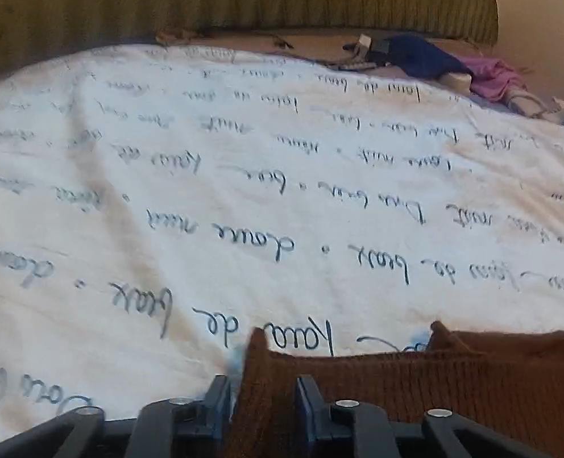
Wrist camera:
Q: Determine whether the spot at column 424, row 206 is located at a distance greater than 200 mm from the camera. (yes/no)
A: yes
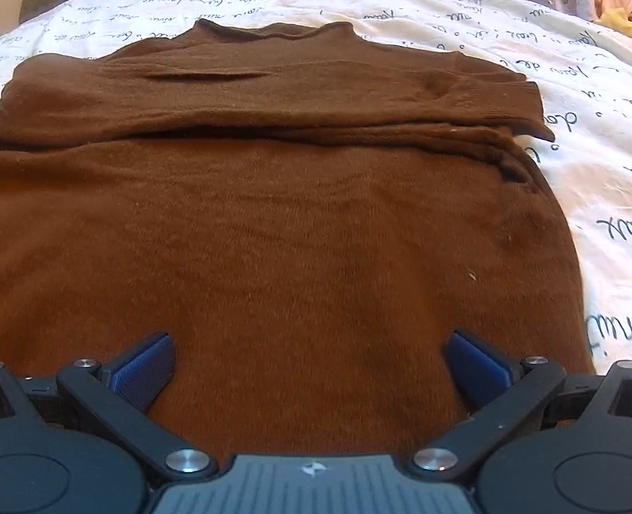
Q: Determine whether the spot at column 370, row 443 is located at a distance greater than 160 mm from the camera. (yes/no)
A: no
